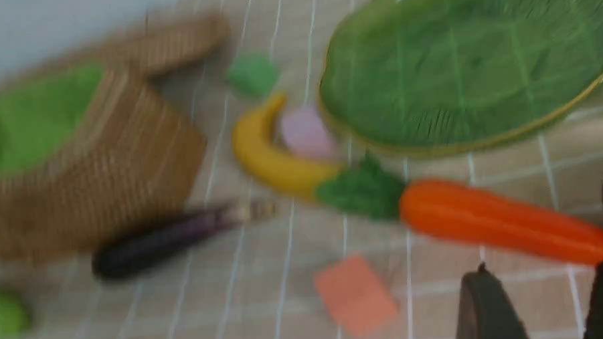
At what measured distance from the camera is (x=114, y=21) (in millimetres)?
933

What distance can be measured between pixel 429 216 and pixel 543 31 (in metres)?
0.191

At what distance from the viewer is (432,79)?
499mm

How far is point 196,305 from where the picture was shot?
47.3 centimetres

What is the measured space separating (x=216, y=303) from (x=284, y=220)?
3.25 inches

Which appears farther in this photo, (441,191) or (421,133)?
(421,133)

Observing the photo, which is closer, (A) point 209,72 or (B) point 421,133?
(B) point 421,133

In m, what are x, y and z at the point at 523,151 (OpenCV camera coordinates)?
(0.150, -0.012, 0.411)

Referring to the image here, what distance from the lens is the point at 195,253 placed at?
51.1cm

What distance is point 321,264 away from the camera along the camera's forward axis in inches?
17.25

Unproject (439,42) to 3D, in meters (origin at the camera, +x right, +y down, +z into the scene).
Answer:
(0.118, -0.109, 0.521)

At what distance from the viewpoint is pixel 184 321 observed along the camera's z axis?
0.469 meters

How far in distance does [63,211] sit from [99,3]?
0.500 meters

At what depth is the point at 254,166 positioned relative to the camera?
0.501 meters

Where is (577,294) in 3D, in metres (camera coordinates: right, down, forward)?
(0.154, 0.070, 0.339)

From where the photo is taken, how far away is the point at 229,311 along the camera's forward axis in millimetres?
454

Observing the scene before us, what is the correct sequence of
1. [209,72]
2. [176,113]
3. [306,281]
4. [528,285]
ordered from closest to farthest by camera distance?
1. [528,285]
2. [306,281]
3. [176,113]
4. [209,72]

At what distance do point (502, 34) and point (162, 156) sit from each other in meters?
0.305

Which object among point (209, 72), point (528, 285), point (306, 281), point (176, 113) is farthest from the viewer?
point (209, 72)

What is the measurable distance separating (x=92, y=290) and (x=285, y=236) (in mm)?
198

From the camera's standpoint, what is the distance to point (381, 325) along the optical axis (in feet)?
1.268

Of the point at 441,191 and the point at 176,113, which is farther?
the point at 176,113

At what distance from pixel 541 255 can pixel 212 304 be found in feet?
0.795
